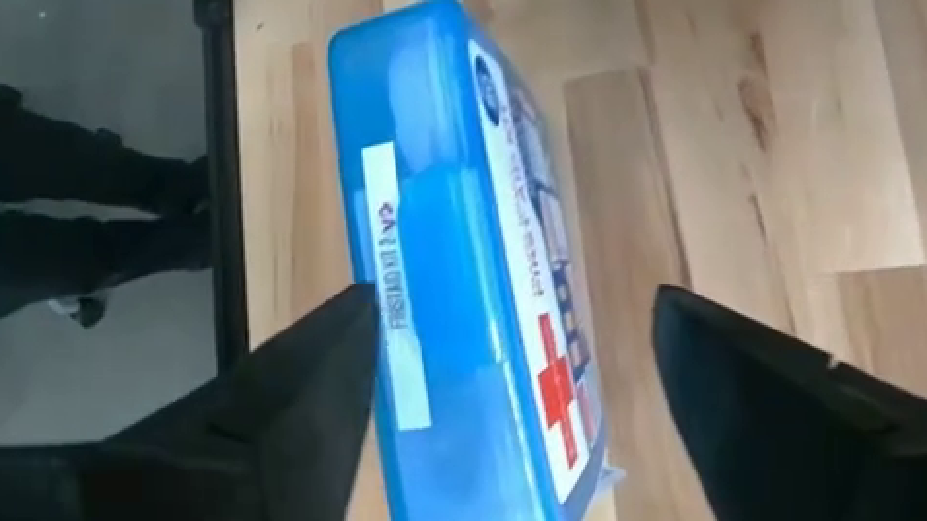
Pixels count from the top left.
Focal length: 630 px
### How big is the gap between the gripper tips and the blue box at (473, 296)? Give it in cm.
5.0 cm.

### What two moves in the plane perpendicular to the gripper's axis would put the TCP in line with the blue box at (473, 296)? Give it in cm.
Left: 0.9 cm, down: 2.2 cm.

